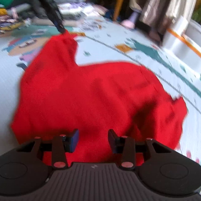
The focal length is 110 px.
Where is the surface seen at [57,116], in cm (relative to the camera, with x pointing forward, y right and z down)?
(19.0, -7.5, 2.7)

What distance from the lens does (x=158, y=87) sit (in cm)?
31.5

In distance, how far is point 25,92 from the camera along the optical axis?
0.195 metres

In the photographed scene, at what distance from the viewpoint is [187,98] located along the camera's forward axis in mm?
354

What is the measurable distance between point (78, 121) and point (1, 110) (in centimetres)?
16.4

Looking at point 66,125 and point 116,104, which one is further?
point 116,104

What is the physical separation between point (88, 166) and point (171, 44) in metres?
0.799

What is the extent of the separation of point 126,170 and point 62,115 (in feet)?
0.533

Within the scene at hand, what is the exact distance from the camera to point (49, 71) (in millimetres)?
248

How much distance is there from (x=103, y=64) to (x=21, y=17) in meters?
0.298

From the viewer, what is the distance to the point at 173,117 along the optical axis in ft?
0.778

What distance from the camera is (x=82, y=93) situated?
0.762 feet

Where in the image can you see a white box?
(188, 51)

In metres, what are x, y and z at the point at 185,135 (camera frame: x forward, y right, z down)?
(0.242, 0.237, 0.092)

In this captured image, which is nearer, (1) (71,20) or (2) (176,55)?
(1) (71,20)

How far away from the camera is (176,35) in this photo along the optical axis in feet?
1.677

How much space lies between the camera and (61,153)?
0.064 metres

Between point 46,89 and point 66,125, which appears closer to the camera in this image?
point 66,125
